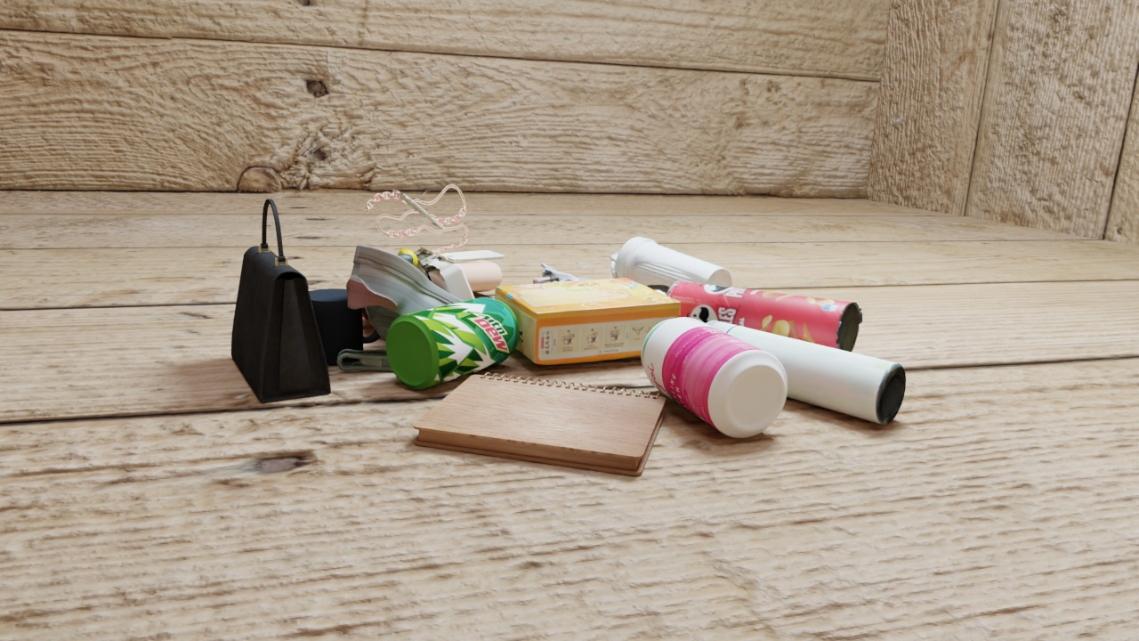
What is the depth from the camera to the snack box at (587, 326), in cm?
103.4
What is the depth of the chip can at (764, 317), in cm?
100.1
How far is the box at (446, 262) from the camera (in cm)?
114.6
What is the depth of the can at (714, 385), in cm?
83.8
